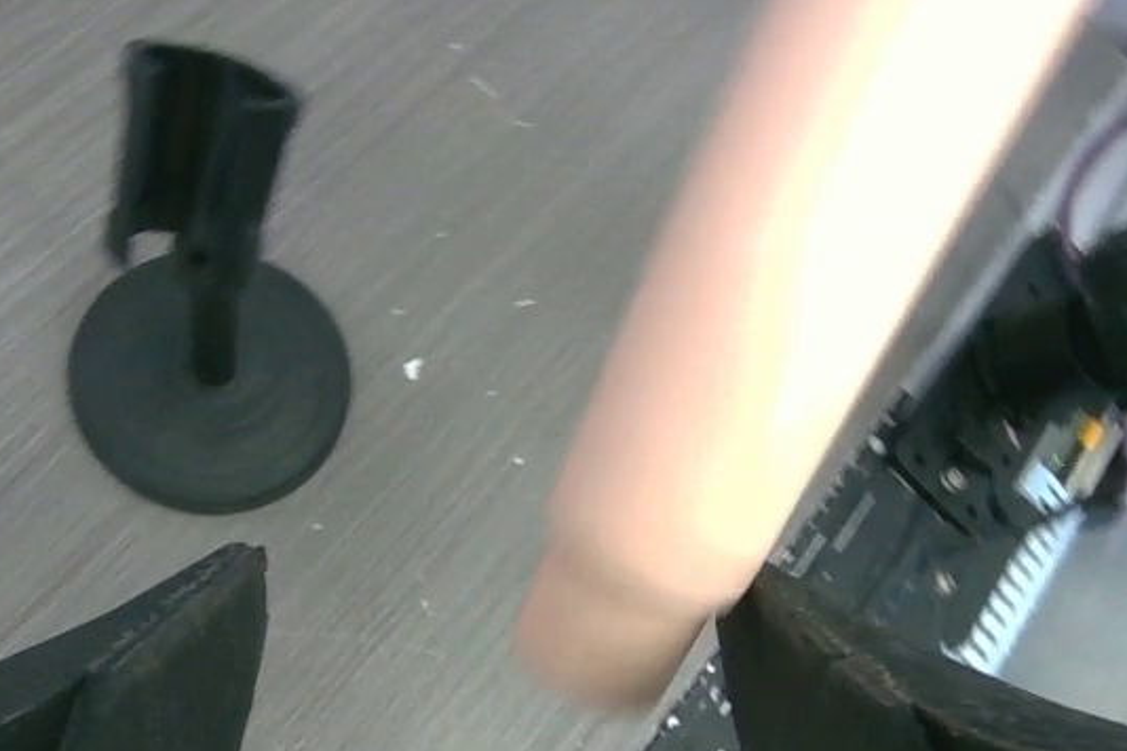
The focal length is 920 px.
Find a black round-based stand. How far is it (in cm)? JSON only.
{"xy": [209, 448], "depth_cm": 36.1}
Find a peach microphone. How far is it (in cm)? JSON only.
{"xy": [910, 36], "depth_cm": 9.1}
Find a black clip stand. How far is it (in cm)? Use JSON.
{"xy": [209, 353], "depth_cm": 33.4}
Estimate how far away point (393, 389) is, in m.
0.407
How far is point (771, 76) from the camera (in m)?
0.100
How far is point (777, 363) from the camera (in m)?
0.104
